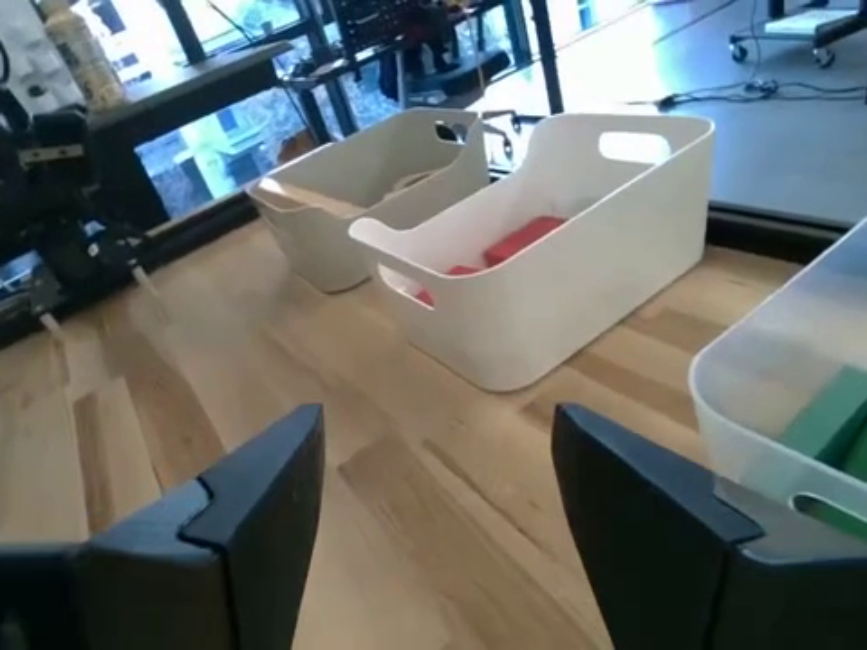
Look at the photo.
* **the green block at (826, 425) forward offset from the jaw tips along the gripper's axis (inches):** 3.7
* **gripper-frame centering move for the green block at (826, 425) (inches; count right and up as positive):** [6.0, -2.1]
